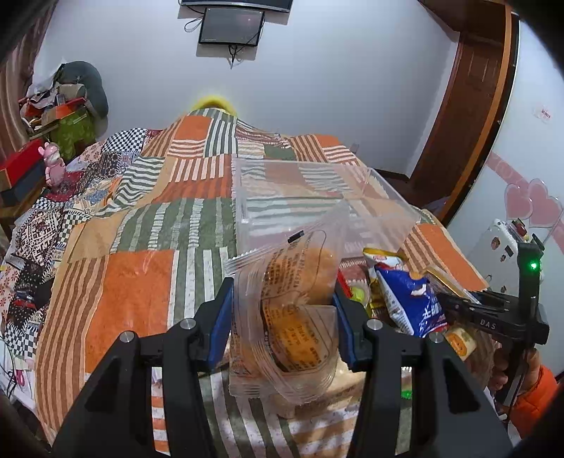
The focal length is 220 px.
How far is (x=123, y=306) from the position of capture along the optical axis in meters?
0.196

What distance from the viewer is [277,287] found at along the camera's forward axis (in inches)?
3.97

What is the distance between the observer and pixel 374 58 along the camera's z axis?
1.244 metres

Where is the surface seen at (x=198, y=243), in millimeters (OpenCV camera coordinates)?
(-119, 22, 290)

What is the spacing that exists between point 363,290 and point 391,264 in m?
0.076

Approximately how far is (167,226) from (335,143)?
68.8cm

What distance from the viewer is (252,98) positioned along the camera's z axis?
4.480 feet

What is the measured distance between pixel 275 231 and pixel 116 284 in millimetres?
224

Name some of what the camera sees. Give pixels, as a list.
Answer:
- crinkly clear snack bag (293, 317)

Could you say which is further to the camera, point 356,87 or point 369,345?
point 356,87

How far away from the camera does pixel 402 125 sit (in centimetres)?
174.4

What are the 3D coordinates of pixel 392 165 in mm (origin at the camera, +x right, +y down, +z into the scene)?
(1192, -686, 2084)

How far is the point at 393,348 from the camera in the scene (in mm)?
61

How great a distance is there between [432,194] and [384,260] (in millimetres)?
2119

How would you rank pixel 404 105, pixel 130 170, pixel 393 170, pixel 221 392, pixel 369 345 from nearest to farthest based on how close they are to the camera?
pixel 369 345 → pixel 221 392 → pixel 130 170 → pixel 404 105 → pixel 393 170

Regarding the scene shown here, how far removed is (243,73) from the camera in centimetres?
121.1

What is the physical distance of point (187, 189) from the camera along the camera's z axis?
39.7cm

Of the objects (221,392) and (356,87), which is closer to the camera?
(221,392)
